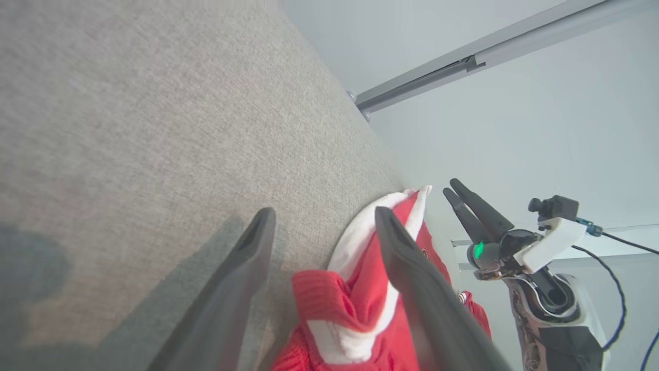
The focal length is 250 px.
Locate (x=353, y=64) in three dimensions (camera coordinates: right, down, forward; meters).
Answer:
(0.053, -0.237, 0.521)

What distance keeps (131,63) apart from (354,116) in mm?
204

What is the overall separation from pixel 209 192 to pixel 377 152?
0.219 metres

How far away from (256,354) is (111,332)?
58 mm

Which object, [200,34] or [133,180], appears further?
[200,34]

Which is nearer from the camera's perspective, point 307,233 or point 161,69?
point 161,69

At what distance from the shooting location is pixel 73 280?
71 millimetres

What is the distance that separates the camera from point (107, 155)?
8.4 centimetres

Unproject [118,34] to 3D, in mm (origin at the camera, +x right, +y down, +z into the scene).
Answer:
(-81, -57, 95)

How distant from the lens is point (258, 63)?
15.8cm

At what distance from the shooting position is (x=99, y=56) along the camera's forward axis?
0.288 feet

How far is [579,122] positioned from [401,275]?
2.446 feet

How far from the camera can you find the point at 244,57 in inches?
5.86

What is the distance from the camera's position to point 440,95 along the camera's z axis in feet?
1.839

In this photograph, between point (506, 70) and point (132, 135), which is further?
point (506, 70)

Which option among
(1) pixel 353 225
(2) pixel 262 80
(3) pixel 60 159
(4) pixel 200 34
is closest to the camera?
(3) pixel 60 159

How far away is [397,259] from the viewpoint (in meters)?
0.080

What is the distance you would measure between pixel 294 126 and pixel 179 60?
76 mm

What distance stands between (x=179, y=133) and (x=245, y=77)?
0.190 feet

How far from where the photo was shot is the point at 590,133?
57.4 centimetres

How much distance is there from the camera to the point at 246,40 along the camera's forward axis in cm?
15.5

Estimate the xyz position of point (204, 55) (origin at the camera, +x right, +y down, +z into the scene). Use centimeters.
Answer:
(-6.1, -6.2, 12.5)

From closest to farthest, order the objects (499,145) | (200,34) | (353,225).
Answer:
(200,34)
(353,225)
(499,145)
